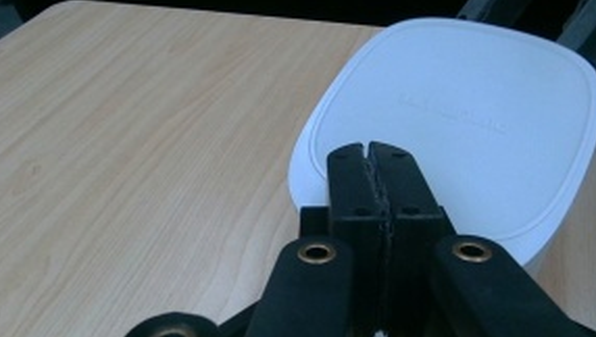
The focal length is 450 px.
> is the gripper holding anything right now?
it doesn't look like it's holding anything, since its jaws are closed together.
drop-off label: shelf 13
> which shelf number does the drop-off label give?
the label says shelf 13.
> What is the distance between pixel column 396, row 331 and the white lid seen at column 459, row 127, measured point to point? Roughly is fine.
7 cm
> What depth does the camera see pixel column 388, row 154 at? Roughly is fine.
11 cm
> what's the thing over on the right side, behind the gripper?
it looks like a white container with a rounded lid.
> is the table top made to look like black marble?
no, it's light wood grain
